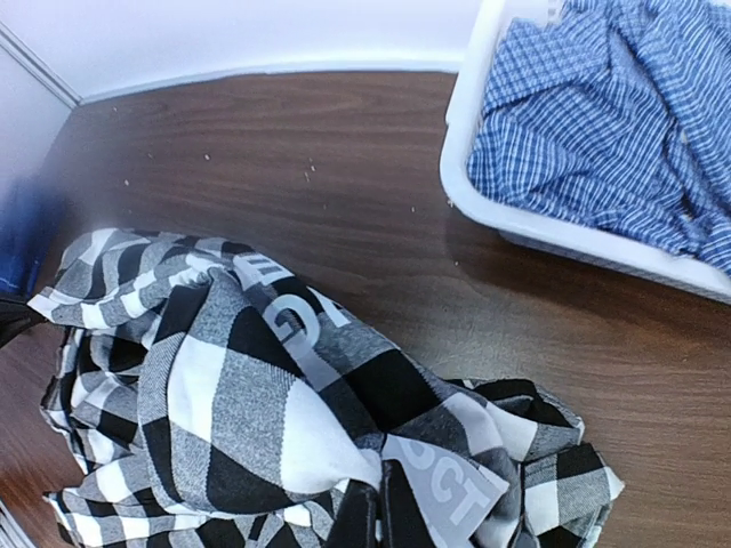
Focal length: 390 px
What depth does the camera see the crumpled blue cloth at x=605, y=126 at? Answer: 20.9 cm.
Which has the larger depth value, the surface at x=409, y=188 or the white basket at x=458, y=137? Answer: The surface at x=409, y=188.
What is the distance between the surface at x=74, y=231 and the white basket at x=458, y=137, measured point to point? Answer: 52.4 cm.
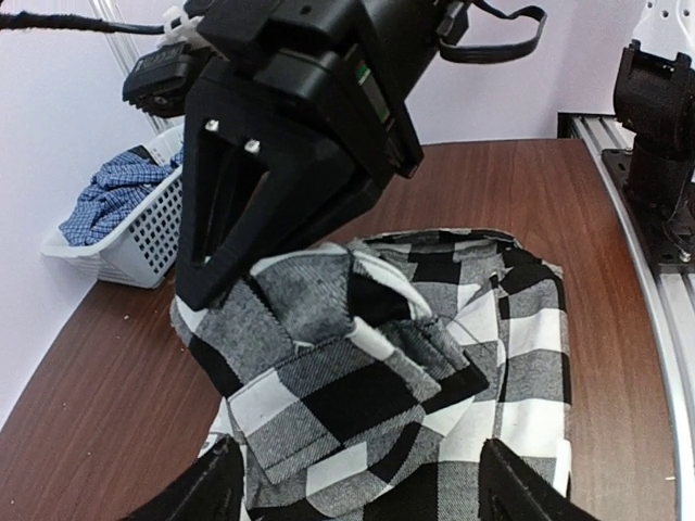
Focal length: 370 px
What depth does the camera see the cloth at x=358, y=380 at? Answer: 11.3 cm.
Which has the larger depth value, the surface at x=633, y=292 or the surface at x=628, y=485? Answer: The surface at x=633, y=292.
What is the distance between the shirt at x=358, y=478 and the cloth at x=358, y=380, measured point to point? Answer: 9.3 cm.
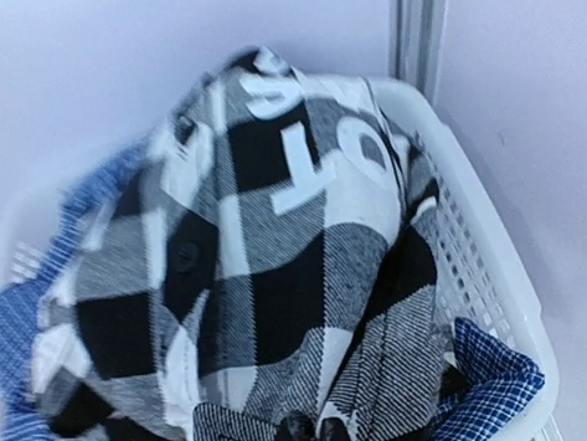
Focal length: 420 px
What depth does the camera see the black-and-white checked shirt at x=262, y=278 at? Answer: 17.7 cm.
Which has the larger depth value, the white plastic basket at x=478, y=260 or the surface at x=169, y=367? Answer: The white plastic basket at x=478, y=260.
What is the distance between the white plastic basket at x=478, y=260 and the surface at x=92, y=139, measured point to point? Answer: 28.7 cm.
